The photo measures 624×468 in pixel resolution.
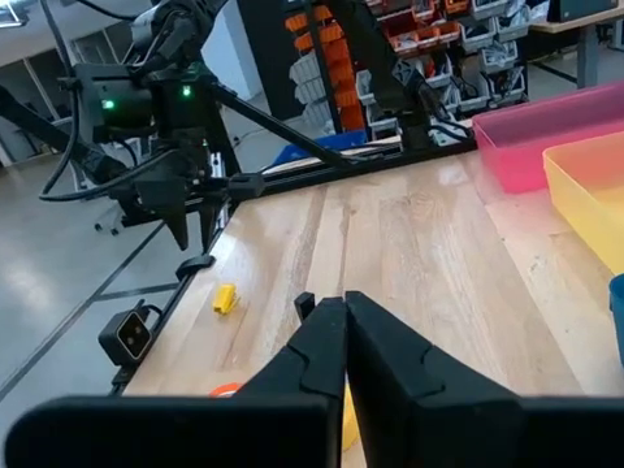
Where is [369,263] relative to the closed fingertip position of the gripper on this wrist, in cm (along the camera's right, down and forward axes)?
(6.4, 1.7, 41.5)

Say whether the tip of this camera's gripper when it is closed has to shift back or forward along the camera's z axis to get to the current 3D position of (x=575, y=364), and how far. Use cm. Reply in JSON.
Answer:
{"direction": "forward", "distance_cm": 21.2}

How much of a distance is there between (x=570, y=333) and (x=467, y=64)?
7.431 feet

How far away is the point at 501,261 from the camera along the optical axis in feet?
1.495

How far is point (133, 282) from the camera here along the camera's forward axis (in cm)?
263.9

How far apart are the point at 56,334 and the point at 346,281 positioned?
2.361 m

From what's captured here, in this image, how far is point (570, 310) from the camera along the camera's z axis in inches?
14.59

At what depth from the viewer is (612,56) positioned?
385.8 cm

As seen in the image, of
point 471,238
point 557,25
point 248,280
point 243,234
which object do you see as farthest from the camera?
point 557,25

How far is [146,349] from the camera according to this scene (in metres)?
0.482

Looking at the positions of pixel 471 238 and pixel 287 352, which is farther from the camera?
pixel 471 238

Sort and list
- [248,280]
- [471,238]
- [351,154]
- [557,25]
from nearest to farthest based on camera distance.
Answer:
[471,238] → [248,280] → [351,154] → [557,25]

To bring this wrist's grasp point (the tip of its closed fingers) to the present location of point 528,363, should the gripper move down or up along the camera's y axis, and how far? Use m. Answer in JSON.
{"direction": "down", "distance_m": 0.083}

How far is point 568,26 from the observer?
80.29 inches

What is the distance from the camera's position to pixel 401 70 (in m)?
0.698

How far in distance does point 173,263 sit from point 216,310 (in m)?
2.372

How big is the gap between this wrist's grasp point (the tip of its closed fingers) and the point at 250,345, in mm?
361

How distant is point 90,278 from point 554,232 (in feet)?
9.806

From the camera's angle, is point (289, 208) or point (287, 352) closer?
point (287, 352)

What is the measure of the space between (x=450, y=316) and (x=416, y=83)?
470 millimetres

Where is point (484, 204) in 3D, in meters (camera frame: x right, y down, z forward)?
(0.234, -0.040, 0.576)

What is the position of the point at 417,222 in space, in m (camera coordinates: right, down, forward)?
(0.145, -0.015, 0.580)

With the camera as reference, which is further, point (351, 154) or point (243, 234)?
point (351, 154)

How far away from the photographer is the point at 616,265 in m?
0.382

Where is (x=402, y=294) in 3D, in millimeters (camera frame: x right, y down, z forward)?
(97, 65, 454)

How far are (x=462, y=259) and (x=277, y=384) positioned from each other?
0.455m

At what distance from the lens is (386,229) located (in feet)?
1.934
